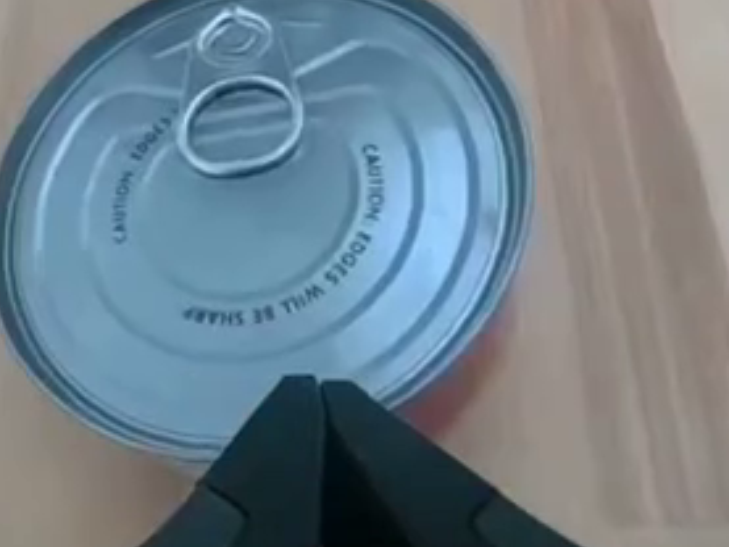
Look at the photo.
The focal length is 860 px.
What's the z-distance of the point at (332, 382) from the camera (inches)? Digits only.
4

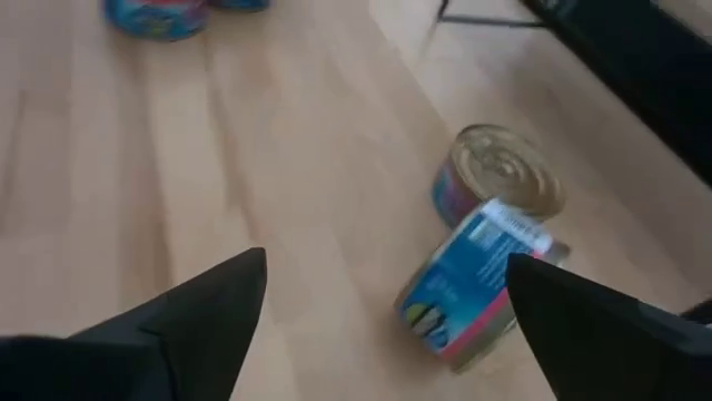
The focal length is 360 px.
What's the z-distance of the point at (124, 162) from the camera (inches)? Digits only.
9

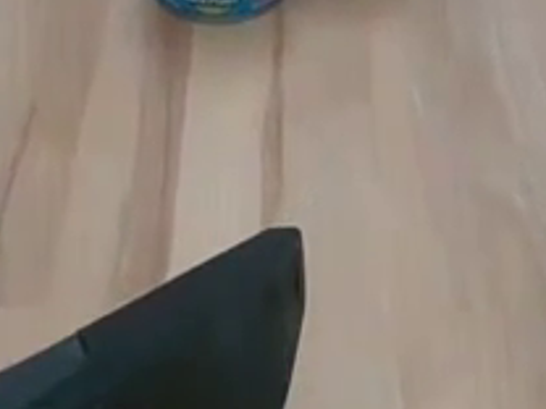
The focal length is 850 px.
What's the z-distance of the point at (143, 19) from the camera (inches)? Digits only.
19

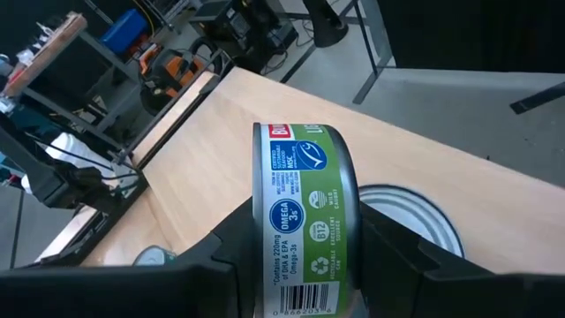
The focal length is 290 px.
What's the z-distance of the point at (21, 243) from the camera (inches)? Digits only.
103

